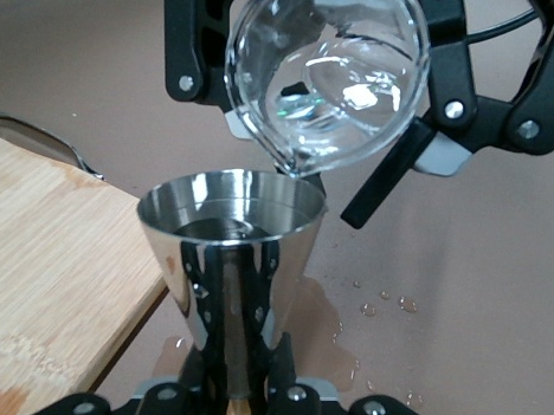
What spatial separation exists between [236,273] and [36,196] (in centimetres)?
17.5

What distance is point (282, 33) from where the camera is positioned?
0.422 ft

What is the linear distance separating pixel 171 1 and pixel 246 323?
0.108 m

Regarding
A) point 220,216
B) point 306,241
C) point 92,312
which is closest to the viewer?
point 306,241

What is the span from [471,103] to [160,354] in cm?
16.3

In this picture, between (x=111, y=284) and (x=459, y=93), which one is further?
(x=111, y=284)

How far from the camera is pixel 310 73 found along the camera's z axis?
5.20 inches

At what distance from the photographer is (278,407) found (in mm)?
113

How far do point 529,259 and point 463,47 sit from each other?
0.237 m

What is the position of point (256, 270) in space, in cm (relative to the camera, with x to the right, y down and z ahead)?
(-0.4, 1.3, 9.6)

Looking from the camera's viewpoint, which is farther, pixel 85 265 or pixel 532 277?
pixel 532 277

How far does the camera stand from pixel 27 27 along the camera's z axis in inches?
14.11

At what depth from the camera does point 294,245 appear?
9.8 cm

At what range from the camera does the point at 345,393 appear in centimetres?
21.8

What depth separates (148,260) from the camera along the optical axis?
0.219 metres

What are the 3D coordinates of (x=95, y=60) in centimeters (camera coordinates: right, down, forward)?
(-14.2, -11.5, 35.1)

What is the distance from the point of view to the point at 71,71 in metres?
0.333

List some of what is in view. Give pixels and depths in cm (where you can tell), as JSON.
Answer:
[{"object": "small shiny steel hourglass-shaped jigger", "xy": [232, 252], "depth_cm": 9.2}, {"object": "small clear glass cup", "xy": [327, 63]}]
